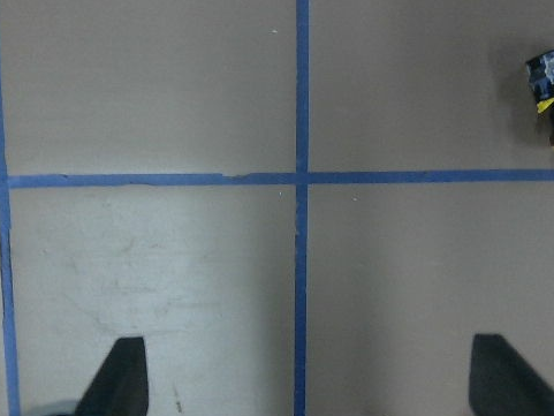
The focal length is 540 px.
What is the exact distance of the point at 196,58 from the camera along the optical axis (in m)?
0.42

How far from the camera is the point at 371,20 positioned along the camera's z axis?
16.71 inches

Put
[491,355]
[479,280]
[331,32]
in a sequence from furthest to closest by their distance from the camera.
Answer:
[479,280] → [331,32] → [491,355]

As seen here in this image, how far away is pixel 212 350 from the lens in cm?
45.0

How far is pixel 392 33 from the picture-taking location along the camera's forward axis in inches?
16.80

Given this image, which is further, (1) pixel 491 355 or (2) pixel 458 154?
(2) pixel 458 154

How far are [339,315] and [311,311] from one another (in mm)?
23

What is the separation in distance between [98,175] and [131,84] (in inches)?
3.01

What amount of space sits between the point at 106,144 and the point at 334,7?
8.20 inches

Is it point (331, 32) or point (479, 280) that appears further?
point (479, 280)

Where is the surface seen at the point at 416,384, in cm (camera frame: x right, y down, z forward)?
(12.0, 15.1, 46.1)

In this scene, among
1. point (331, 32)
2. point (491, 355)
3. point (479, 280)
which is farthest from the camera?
point (479, 280)

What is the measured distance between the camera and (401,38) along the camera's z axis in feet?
1.40

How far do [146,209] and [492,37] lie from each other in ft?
1.01

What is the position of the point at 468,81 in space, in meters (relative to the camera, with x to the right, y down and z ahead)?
(0.153, -0.101, 0.434)

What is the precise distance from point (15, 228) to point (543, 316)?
1.456 feet

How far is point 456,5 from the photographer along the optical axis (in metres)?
0.43

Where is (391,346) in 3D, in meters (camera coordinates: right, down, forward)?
(0.097, 0.117, 0.456)

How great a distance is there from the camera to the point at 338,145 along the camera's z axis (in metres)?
0.43

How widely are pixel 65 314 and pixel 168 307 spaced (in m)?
0.09

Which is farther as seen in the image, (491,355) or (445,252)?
(445,252)

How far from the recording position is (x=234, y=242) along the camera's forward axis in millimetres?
440

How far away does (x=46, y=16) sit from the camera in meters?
0.41
